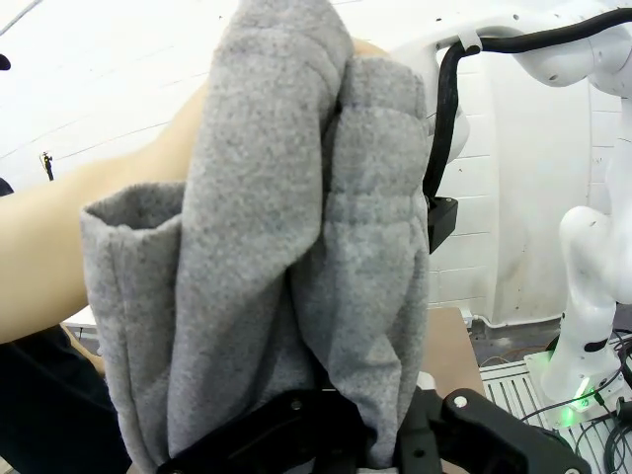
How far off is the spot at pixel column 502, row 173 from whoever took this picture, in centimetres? 149.7
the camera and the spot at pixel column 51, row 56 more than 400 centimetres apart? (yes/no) No.
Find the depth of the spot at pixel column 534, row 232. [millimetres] 1570
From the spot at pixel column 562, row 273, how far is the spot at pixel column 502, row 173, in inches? 27.5
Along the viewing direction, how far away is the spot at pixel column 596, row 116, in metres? 1.297
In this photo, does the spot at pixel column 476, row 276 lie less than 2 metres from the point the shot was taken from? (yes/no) Yes.
